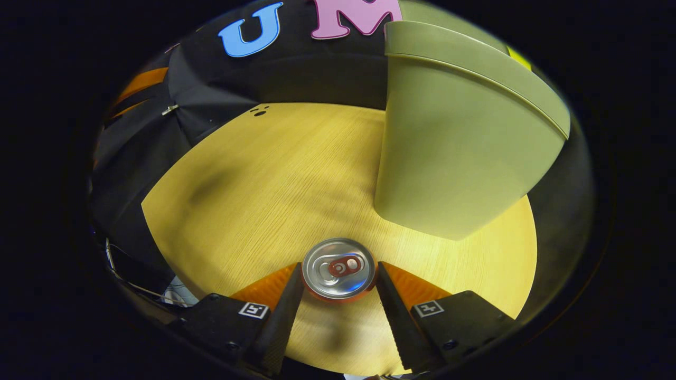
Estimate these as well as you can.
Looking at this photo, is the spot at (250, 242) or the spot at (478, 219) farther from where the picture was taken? spot at (250, 242)
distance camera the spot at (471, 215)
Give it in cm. 15.7
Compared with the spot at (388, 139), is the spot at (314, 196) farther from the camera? yes
